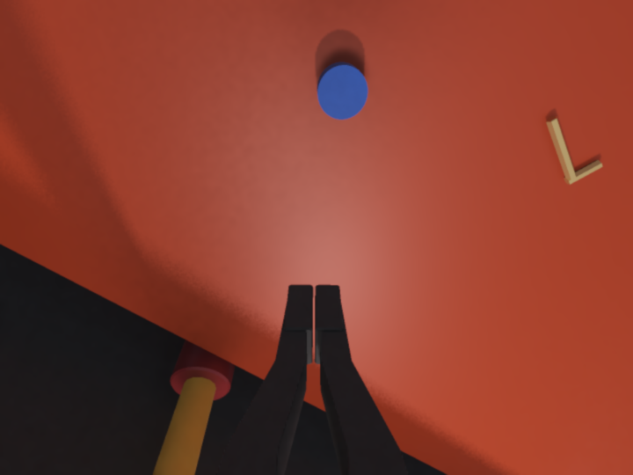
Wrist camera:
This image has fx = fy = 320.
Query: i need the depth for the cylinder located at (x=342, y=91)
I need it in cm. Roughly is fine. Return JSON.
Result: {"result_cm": 26}
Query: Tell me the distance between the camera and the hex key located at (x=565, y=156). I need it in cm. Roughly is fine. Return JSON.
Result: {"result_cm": 31}
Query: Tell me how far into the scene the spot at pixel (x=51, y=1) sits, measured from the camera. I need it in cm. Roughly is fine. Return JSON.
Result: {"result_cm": 24}
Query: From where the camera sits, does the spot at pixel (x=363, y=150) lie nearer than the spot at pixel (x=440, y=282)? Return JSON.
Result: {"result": true}
